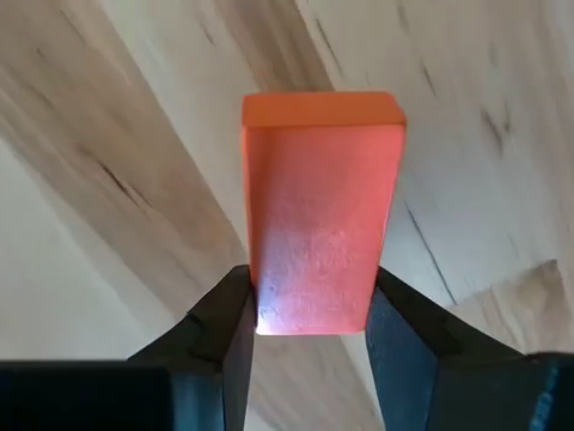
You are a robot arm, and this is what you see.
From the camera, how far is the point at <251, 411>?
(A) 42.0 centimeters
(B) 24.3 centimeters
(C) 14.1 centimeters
(C) 14.1 centimeters
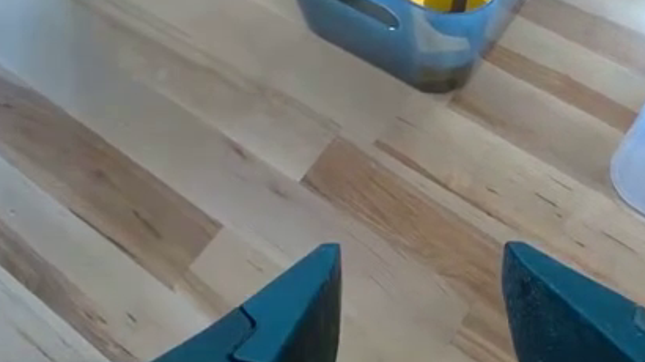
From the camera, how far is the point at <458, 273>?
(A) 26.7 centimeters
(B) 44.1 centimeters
(A) 26.7 centimeters
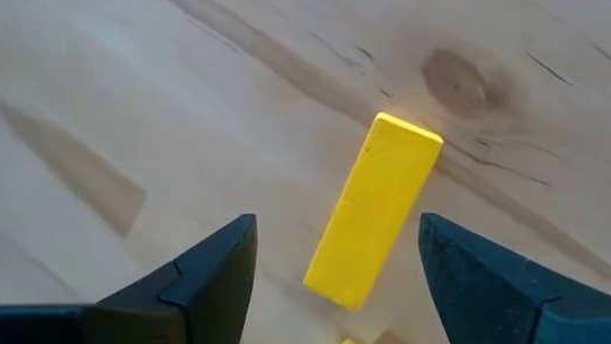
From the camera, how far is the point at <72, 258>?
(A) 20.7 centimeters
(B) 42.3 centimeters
(A) 20.7 centimeters
